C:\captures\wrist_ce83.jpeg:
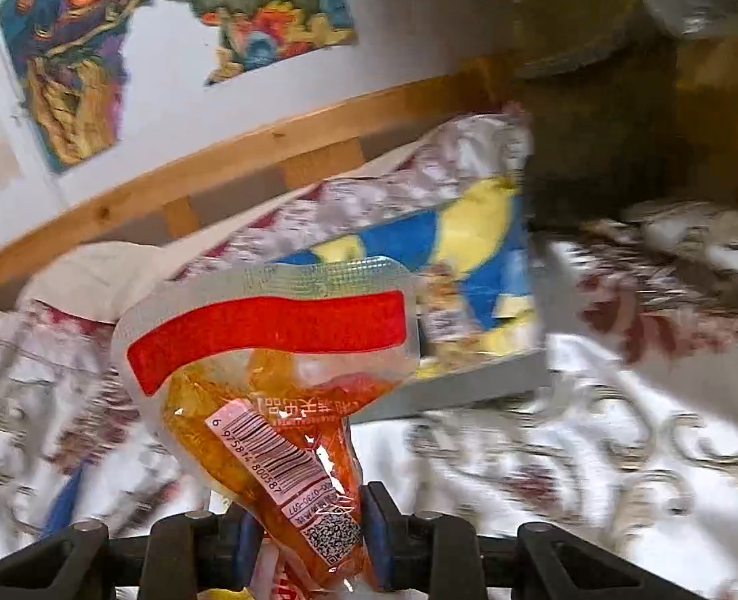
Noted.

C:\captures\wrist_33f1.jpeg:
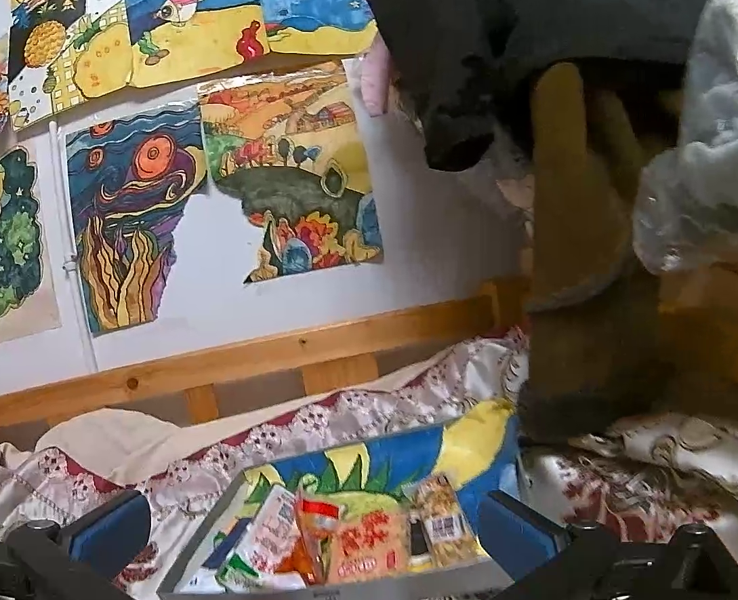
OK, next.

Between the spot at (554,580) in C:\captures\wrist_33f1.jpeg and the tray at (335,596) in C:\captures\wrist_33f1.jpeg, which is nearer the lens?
The spot at (554,580) in C:\captures\wrist_33f1.jpeg sits closer.
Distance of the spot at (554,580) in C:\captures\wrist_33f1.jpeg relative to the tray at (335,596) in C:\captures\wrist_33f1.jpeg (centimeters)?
About 35.1 centimetres, straight-line.
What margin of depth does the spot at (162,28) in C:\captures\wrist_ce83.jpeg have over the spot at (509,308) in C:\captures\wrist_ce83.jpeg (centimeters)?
25.7 centimetres behind.
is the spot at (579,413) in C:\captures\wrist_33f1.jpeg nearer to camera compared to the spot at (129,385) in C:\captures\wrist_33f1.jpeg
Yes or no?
Yes.
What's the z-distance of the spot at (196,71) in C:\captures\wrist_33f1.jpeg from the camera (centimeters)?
Maybe 79.6 centimetres.
